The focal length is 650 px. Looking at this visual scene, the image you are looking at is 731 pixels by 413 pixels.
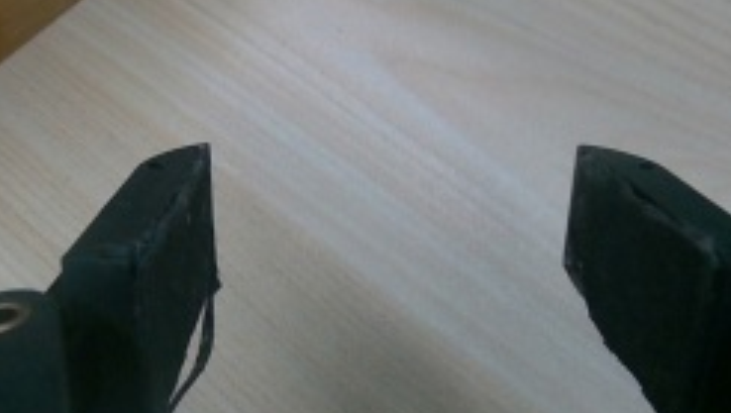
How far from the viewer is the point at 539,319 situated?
0.15 m

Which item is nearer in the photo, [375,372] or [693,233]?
[693,233]

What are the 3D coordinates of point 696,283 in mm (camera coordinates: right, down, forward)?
(36, 8, 72)

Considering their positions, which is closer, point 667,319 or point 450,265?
point 667,319

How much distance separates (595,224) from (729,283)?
0.02m

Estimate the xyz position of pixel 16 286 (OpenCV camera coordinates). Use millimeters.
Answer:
(-79, 18, 144)

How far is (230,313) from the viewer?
14.4cm

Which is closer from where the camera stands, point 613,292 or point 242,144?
point 613,292

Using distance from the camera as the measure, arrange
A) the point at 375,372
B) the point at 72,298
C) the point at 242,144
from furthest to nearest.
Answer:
the point at 242,144, the point at 375,372, the point at 72,298

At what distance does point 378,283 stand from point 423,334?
0.58 inches

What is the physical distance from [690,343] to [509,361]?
0.07m

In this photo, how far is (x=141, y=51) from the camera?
0.17 meters

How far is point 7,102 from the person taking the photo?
16.4cm

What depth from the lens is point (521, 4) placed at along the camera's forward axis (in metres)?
0.18

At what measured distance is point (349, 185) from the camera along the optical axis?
0.520 feet

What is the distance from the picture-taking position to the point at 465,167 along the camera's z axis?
0.529 feet

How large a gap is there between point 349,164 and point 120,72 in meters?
0.07

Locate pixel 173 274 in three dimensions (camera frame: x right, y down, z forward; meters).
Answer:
(-0.024, 0.008, 0.079)

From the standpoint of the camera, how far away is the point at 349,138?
0.16 meters

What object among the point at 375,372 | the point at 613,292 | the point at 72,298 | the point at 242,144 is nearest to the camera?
the point at 72,298

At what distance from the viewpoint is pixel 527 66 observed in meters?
0.17

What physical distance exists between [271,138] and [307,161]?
0.038ft

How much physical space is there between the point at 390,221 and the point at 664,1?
0.11 metres
